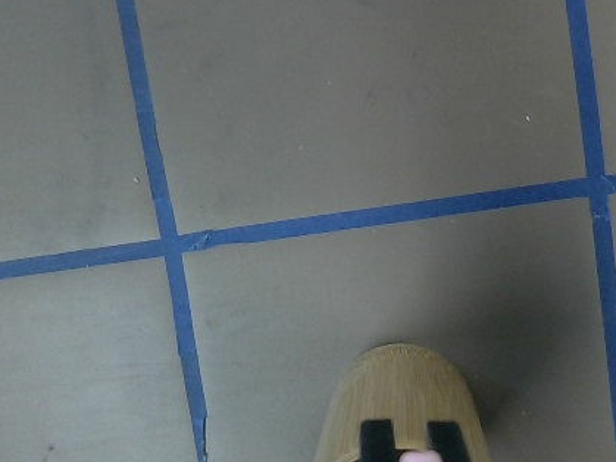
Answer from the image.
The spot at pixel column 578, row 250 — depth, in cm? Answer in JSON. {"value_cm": 36}
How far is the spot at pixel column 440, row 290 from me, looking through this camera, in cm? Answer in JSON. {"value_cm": 38}
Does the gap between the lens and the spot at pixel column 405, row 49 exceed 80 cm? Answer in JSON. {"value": false}
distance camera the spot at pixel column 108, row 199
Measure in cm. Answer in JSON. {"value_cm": 40}
